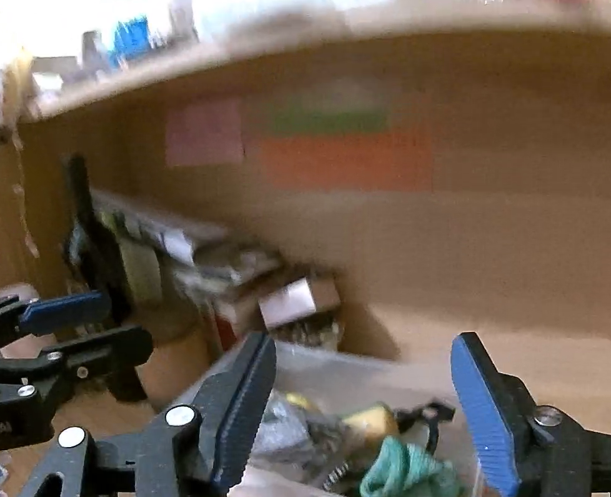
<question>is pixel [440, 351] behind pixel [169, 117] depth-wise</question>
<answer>no</answer>
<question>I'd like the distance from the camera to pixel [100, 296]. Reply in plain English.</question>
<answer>That's 21.3 cm.</answer>
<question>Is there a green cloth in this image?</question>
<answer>yes</answer>
